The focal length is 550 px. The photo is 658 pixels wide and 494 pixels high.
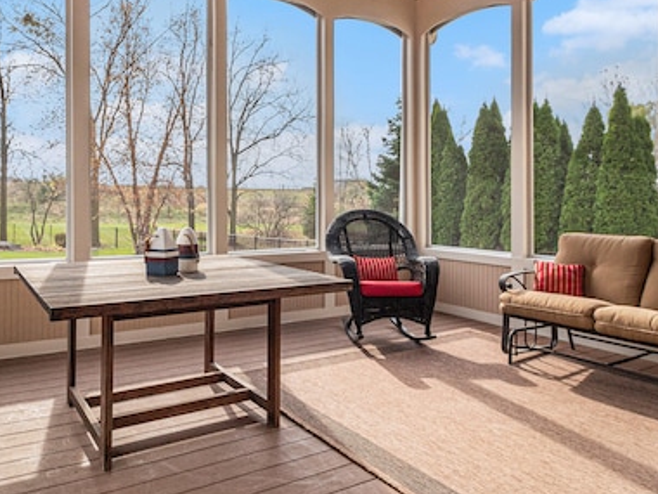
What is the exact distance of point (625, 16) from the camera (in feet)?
15.2

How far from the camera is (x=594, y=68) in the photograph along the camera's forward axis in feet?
16.1

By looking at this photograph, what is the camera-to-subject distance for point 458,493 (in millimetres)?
2413

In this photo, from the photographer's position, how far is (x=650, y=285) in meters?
4.18

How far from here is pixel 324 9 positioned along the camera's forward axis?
5522 millimetres

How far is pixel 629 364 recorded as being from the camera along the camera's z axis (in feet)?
14.5

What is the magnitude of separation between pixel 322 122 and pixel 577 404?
3.38 m

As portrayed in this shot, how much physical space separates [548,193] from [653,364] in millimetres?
1624

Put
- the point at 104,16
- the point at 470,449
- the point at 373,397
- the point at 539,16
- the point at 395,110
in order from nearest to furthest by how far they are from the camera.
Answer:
the point at 470,449, the point at 373,397, the point at 104,16, the point at 539,16, the point at 395,110

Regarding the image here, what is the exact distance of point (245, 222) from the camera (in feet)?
17.1

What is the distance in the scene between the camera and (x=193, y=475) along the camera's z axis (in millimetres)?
2410

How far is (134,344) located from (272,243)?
1.66m

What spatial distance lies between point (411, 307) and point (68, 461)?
2978 millimetres

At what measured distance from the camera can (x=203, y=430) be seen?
2.83 m

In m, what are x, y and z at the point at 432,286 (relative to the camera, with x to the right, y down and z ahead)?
(0.84, 0.32, 4.79)

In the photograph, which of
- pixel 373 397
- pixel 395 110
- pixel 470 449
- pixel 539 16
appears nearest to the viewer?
pixel 470 449

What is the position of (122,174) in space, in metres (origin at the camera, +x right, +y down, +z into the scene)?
(-1.75, -0.61, 4.44)

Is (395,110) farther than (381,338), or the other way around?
(395,110)

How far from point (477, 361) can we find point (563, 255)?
1150 millimetres

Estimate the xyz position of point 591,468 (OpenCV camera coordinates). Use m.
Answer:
(1.15, 0.97, 2.70)

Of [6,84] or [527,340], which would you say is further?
[527,340]

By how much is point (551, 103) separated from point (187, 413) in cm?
420

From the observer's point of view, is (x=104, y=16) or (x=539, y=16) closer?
(x=104, y=16)
